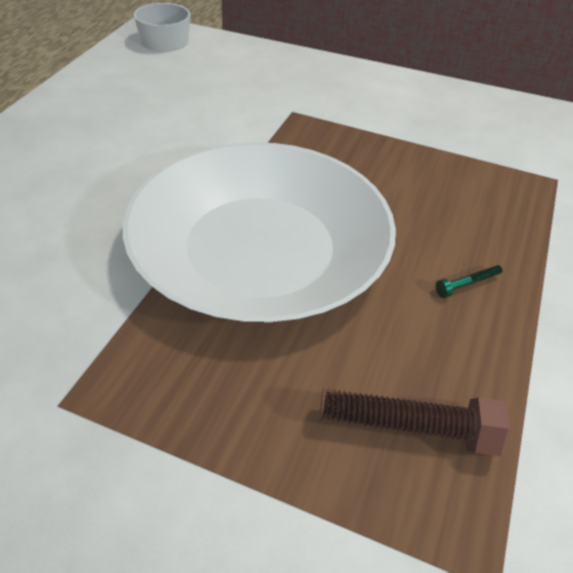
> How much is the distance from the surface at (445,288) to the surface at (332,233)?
8 cm.
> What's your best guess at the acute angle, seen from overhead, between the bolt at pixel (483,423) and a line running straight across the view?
8 degrees.
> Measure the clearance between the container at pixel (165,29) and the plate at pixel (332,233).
20 cm.
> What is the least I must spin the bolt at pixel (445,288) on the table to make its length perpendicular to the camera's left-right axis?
62 degrees.
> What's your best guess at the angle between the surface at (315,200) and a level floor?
27 degrees.
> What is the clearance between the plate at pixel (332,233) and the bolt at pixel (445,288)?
3 cm.
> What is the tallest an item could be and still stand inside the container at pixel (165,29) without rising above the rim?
2 cm.
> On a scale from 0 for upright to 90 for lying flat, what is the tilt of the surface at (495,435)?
30 degrees.
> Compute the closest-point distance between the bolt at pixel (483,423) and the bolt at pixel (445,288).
7 cm.
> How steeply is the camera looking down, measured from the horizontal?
47 degrees.
